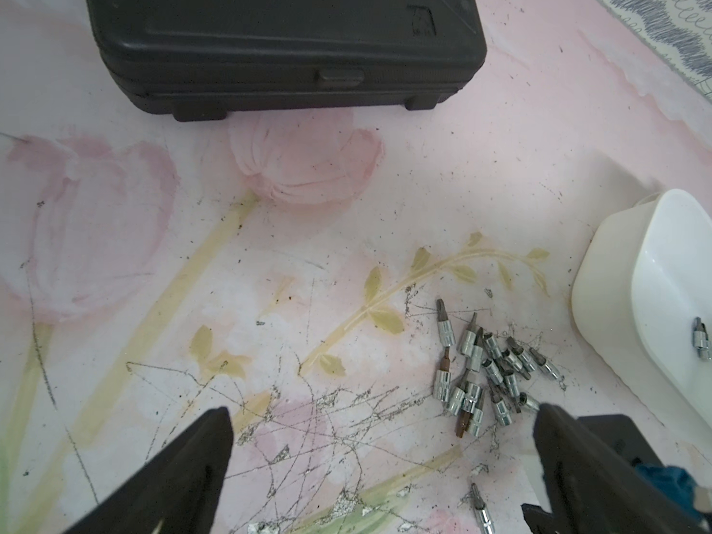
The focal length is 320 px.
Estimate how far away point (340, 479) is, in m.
0.21
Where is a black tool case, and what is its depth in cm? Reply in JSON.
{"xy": [217, 37], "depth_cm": 15.7}
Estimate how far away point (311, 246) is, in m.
0.23
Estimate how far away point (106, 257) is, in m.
0.18
